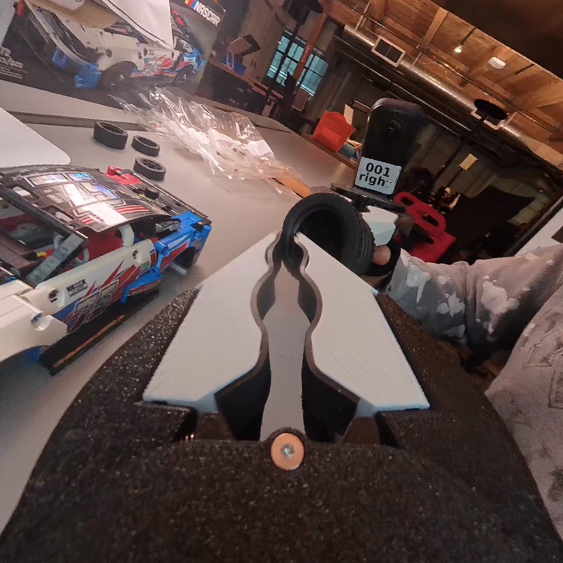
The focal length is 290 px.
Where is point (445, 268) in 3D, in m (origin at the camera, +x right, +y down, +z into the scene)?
(0.241, -0.021, 0.423)

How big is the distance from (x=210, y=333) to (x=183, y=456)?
32 millimetres

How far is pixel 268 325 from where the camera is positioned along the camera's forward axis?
0.30 meters

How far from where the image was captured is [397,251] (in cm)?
24.1

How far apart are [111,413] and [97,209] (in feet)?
0.56

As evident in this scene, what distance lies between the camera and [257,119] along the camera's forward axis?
52.41 inches

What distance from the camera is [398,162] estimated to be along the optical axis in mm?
264

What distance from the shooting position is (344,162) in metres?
2.68

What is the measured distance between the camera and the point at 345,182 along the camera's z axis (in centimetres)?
115.2

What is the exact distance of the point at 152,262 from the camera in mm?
238

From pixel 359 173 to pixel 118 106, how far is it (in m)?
0.56

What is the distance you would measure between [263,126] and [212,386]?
135.9cm

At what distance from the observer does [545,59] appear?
3.12 metres

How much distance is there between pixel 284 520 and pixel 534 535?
0.129ft

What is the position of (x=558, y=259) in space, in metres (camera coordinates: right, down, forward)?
(0.297, -0.025, 0.306)

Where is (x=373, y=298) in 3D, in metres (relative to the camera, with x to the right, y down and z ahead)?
(0.029, 0.005, 0.093)

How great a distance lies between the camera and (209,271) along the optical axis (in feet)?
1.06

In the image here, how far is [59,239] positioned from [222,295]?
150 millimetres
